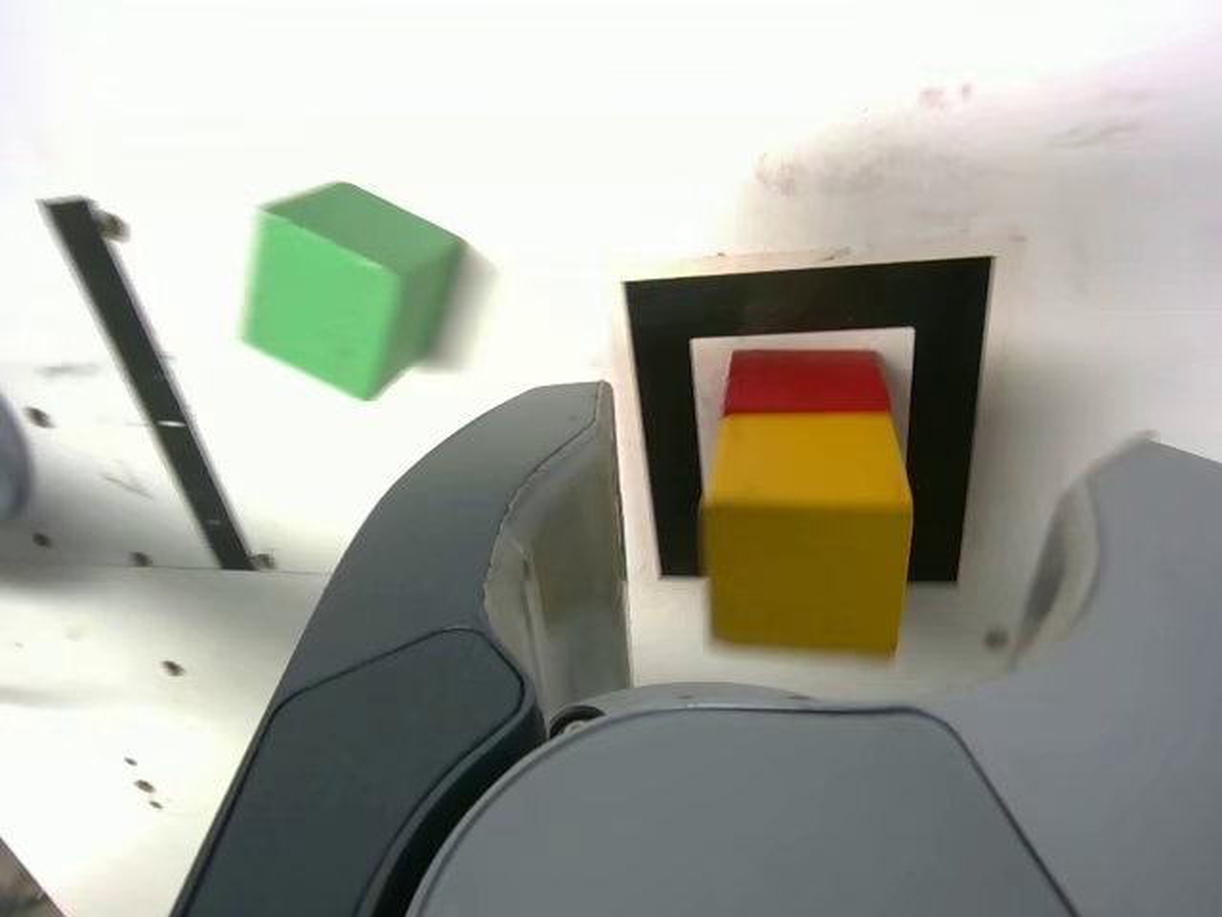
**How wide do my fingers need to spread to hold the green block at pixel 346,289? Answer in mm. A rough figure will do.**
62mm.

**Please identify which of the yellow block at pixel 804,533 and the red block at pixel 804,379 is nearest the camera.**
The yellow block.

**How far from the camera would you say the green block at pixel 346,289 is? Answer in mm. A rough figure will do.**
190mm.

